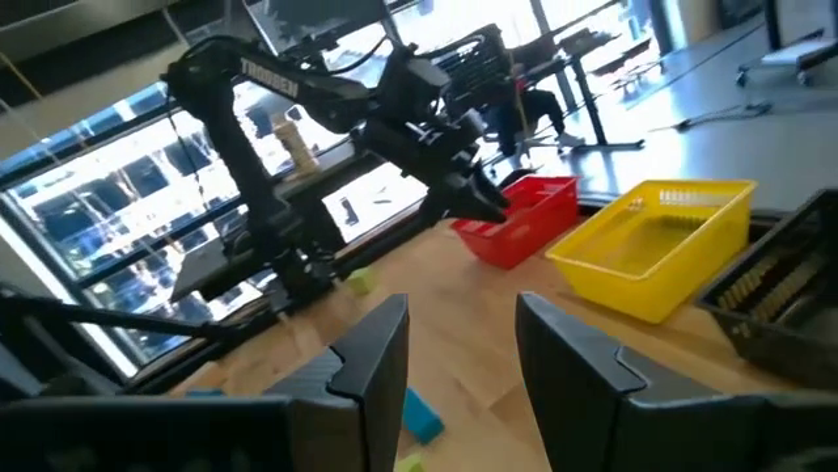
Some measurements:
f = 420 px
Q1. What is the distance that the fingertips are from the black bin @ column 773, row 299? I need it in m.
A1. 0.30 metres

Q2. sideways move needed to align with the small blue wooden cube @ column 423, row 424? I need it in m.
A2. Left by 0.01 metres

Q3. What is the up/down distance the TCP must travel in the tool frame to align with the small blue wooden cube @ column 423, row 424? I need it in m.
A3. Down by 0.20 metres

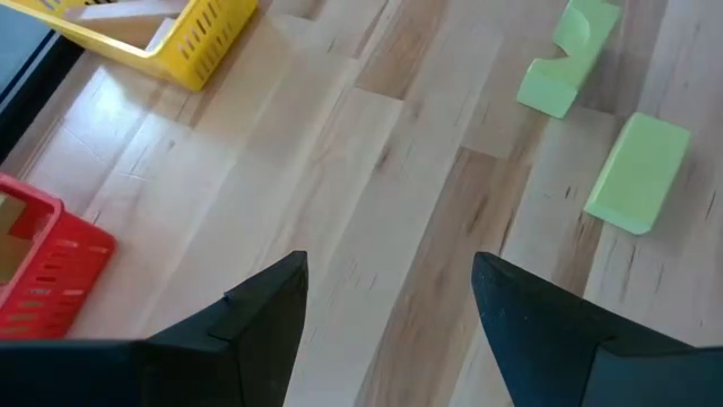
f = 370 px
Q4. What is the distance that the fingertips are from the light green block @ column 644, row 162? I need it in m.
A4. 0.17 metres

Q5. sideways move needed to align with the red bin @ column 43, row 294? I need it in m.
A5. Left by 0.19 metres

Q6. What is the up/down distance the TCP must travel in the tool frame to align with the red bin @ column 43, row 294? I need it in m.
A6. Down by 0.06 metres

